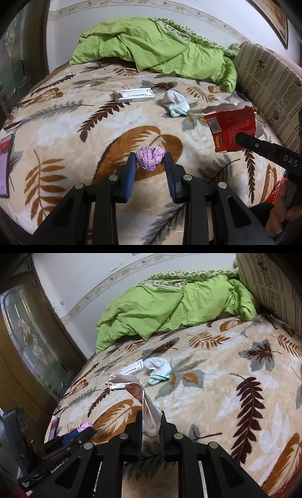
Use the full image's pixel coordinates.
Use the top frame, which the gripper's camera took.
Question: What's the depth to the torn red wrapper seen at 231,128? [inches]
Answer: 5.3

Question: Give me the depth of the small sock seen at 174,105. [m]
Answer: 0.304

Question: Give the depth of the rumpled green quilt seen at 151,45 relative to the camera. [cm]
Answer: 47.4

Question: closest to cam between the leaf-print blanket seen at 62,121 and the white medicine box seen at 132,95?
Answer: leaf-print blanket

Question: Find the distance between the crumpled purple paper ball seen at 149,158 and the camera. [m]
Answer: 0.107

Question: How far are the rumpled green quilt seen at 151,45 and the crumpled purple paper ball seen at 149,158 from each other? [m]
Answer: 0.563

